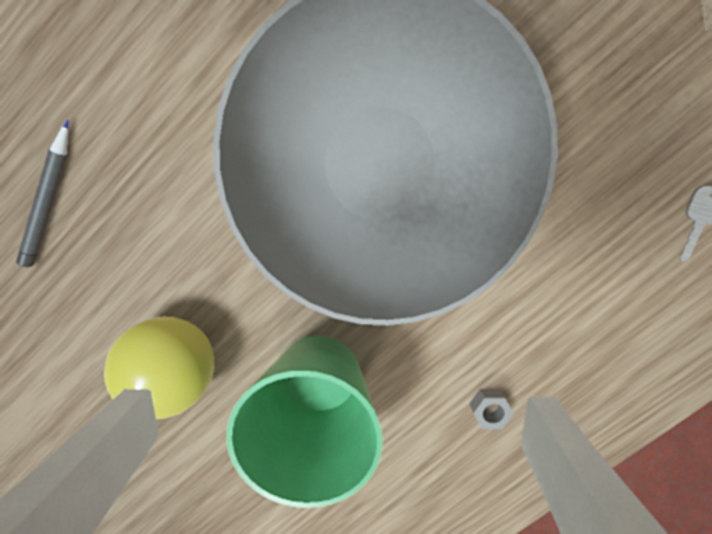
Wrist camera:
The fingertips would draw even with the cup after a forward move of 14.8 centimeters.
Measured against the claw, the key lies right.
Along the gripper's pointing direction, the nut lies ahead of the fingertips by 16.7 centimeters.
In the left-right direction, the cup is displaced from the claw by 3.6 centimeters to the left.
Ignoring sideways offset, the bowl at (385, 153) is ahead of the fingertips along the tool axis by 18.3 centimeters.
